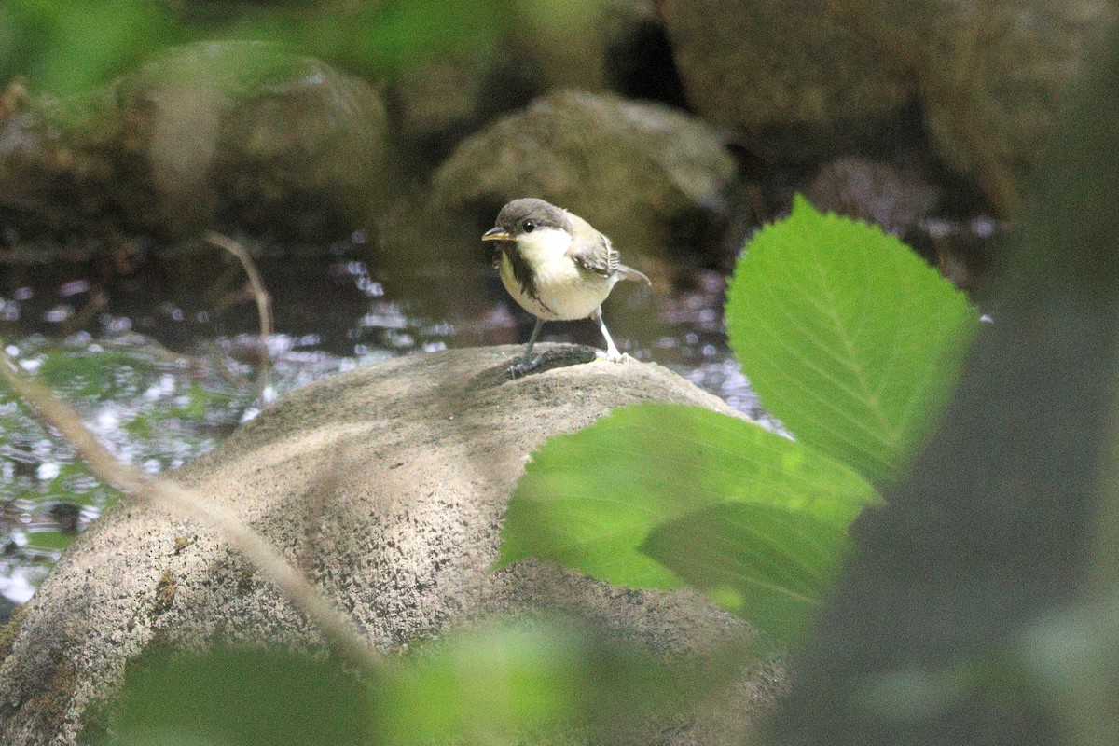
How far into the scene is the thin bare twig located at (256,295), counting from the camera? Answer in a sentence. The camera is separated from the thin bare twig located at (256,295) by 90.5 cm.
